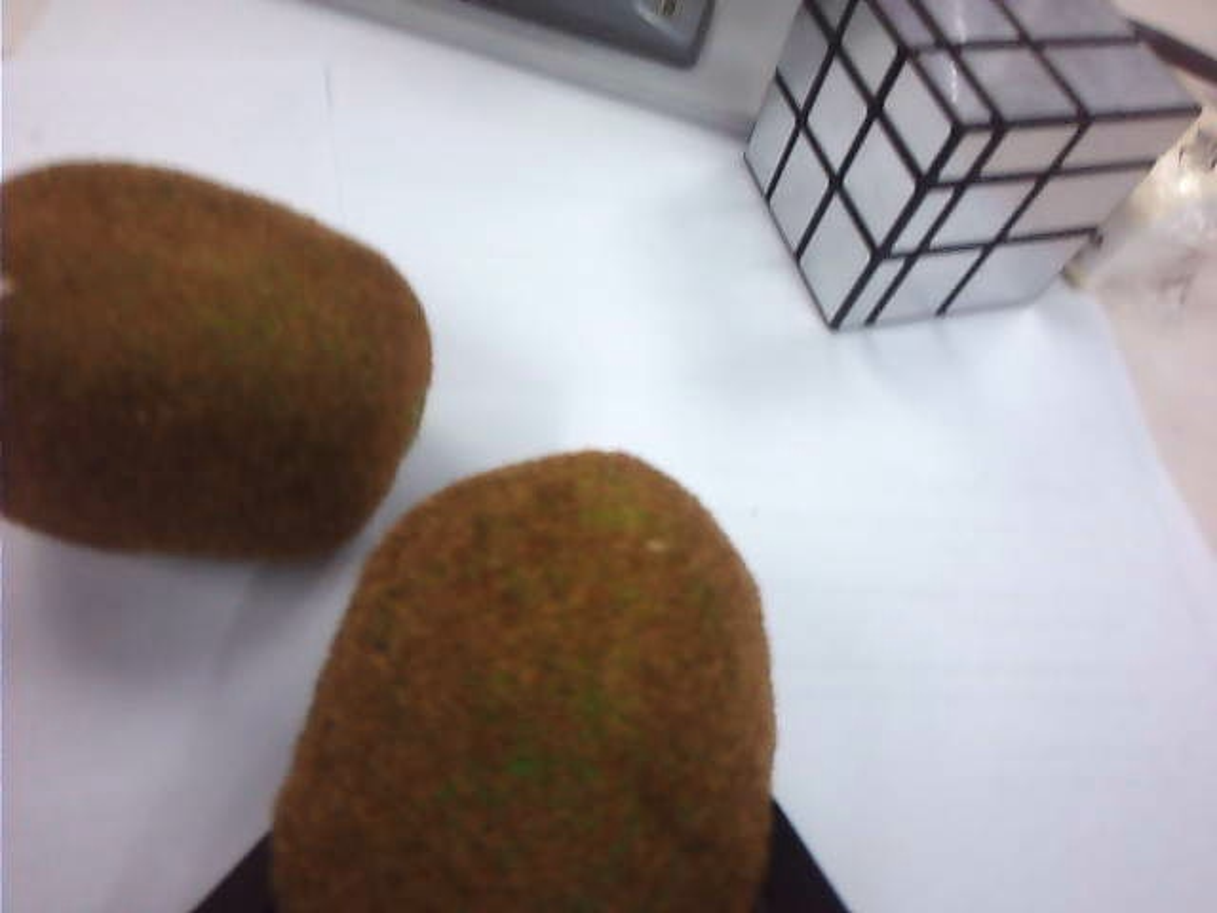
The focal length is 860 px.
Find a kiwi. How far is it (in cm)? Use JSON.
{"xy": [535, 706], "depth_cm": 7.5}
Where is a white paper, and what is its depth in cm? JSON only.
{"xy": [913, 609], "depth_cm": 16.3}
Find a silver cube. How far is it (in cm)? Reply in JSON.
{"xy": [961, 160], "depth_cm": 15.4}
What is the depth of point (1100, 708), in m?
0.159
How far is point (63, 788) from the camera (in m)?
0.124
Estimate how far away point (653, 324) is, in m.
0.187
